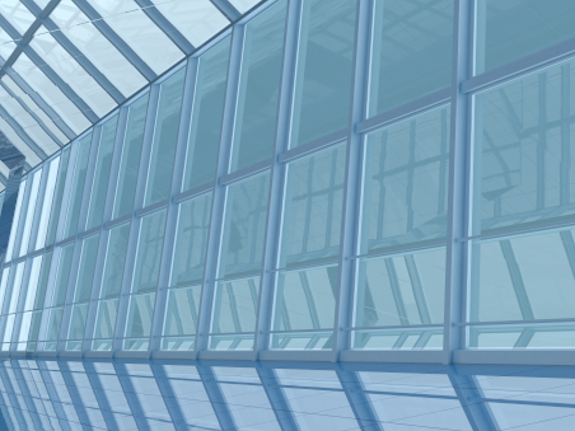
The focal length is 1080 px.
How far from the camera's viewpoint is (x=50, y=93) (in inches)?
643

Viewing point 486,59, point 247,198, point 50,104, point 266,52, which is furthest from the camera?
point 486,59

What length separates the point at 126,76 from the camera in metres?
17.4

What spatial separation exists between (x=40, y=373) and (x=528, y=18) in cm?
3523

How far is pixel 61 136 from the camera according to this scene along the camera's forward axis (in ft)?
75.5

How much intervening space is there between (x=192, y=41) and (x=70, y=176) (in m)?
9.43

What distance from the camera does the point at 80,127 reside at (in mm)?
22557

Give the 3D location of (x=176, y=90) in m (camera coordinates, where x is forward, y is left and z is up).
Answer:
(37.51, 3.82, 4.23)

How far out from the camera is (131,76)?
57.7 ft

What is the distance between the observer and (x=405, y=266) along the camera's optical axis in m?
39.0

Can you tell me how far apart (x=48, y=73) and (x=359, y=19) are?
479 centimetres

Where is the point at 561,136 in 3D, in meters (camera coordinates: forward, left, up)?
(46.50, -11.26, 3.39)

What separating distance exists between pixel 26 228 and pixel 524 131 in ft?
85.7

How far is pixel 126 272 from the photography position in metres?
18.7

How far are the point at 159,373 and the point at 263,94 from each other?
25.1 metres

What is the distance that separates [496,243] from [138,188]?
85.2 ft

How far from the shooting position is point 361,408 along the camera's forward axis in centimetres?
732

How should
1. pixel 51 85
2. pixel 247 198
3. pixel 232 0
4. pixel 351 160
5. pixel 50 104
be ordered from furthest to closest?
1. pixel 247 198
2. pixel 50 104
3. pixel 51 85
4. pixel 232 0
5. pixel 351 160

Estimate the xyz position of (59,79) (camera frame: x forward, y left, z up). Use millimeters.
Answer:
(15264, 3250, 1882)

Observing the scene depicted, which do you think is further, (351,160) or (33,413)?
(351,160)

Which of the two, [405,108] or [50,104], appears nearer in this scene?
[405,108]

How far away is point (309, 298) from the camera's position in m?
35.1

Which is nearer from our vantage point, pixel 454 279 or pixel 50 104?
pixel 454 279
